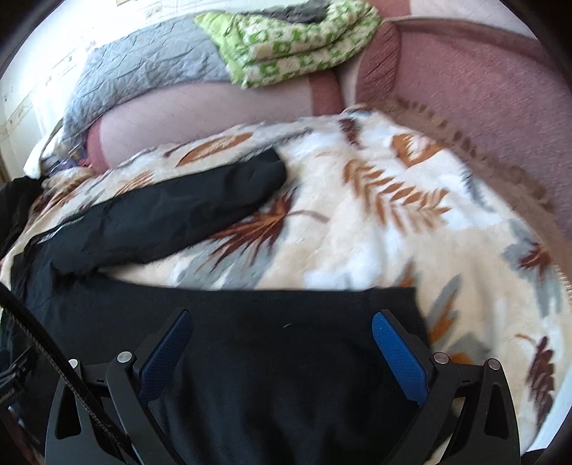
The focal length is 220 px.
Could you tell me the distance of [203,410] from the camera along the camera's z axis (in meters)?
0.091

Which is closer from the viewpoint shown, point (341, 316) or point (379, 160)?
point (341, 316)

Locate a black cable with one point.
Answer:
(47, 339)

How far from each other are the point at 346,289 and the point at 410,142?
32.7 centimetres

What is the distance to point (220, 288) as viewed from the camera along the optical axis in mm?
161

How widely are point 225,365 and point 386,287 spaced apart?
11.7cm

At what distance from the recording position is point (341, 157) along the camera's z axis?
25.1 cm

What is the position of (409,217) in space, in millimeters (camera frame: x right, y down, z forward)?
(128, -29, 195)

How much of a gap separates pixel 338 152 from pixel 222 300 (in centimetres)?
22.6

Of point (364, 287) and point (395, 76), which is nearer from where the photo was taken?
point (364, 287)

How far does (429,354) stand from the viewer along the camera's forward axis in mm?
65

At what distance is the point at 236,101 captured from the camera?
1.518 ft

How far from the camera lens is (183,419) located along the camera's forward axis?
0.086 meters

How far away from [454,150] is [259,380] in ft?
1.578

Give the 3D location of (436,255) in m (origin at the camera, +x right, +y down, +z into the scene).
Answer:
(0.132, 0.008, 0.154)

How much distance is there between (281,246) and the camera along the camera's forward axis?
0.183m

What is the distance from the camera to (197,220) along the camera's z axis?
0.678 ft

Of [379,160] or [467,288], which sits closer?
[467,288]
